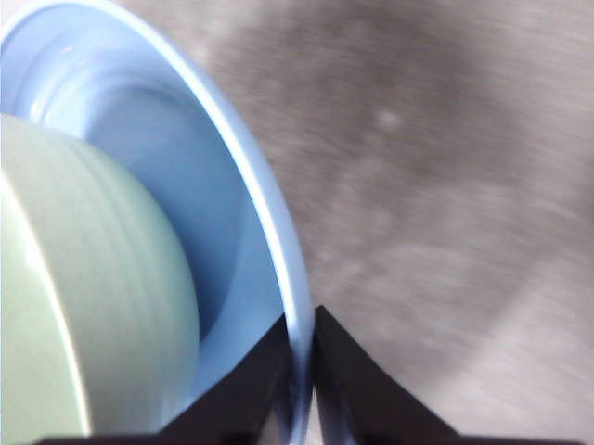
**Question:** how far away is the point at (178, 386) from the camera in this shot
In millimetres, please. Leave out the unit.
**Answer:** 123

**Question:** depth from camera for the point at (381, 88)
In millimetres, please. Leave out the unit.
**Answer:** 183

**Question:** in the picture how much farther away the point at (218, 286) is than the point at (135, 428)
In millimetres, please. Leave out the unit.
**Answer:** 40

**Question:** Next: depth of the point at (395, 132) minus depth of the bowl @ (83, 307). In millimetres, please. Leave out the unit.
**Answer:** 84

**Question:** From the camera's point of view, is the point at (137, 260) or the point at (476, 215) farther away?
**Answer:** point at (476, 215)

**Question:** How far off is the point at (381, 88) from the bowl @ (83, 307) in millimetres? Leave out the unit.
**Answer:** 144

